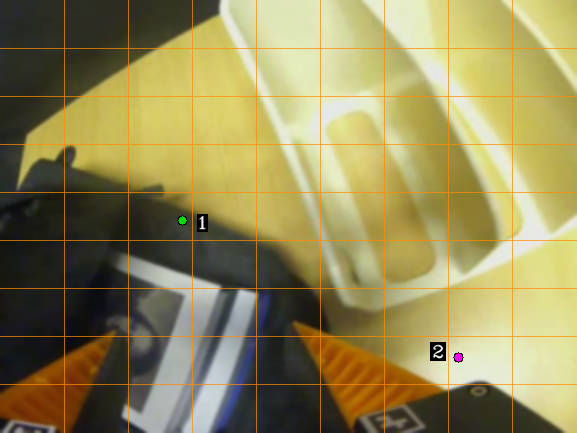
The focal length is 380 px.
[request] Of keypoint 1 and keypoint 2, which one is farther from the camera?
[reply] Keypoint 1
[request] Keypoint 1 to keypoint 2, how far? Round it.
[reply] 27 cm
